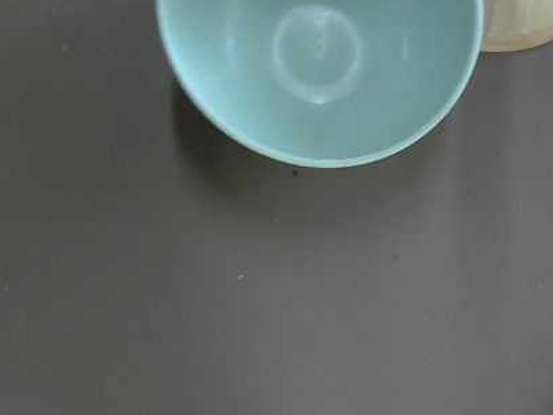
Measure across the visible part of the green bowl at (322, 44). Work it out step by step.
Actual size ≈ 12.9 cm
Edges: (164, 47), (478, 47)
Size in pixels = 478 - 164 = 314 px
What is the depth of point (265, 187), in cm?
31.2
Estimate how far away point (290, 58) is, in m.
0.31
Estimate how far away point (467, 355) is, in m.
0.32
